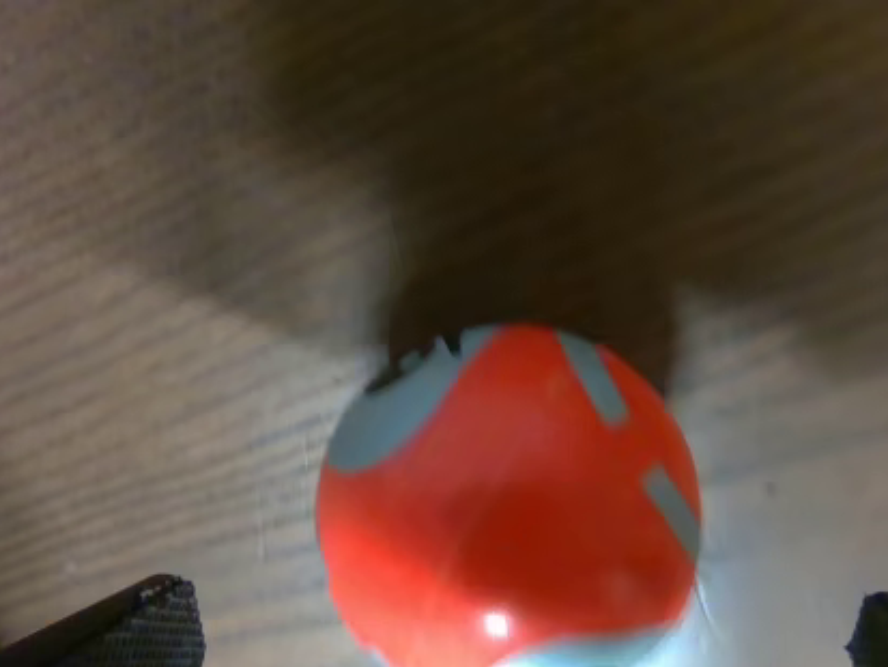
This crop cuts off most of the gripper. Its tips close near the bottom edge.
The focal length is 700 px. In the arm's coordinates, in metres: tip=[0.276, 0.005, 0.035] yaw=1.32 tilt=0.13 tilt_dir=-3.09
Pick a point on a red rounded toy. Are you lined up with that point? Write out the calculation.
Red rounded toy: at (510, 485)
Going straight down, the gripper lands at: (518, 640)
Error right in the picture ≈ -0.001 m
Error up in the picture ≈ 0.023 m
Picture right, in the arm's axes = (cos(yaw), sin(yaw)) = (cos(1.32), sin(1.32)) = (0.248, 0.969)
Picture up, in the arm's axes = (-sin(yaw), cos(yaw)) = (-0.969, 0.248)
Move = error right × picture right + error up × picture up = -0.001 × (0.248, 0.969) + 0.023 × (-0.969, 0.248) = (-0.023, 0.005) m
Target = tip + move = (0.276, 0.005) + (-0.023, 0.005) = (0.253, 0.010) m
Length of the move = √((-0.023)² + 0.005²) = 0.024 m
Lined up (within 0.02 m)? 0.024 ≥ 0.02, so no
